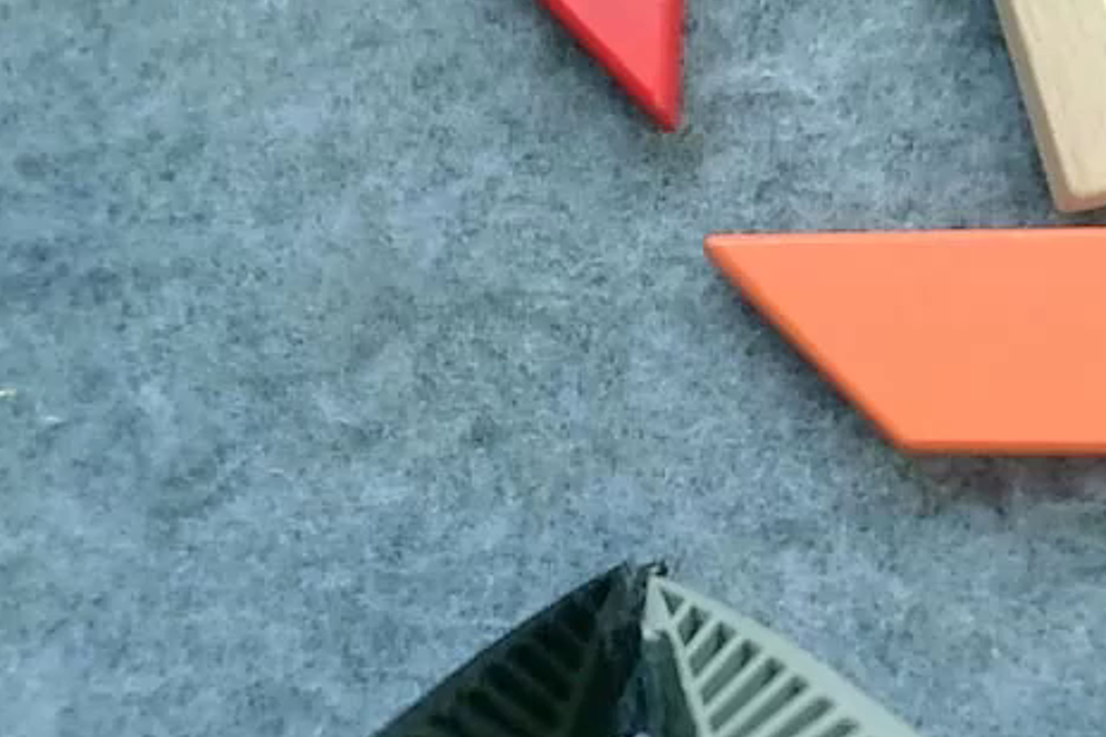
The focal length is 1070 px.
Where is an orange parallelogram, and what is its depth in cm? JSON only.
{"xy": [1049, 342], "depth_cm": 12.0}
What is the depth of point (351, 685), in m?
0.14
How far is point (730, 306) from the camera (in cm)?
13.5
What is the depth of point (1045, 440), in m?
0.12
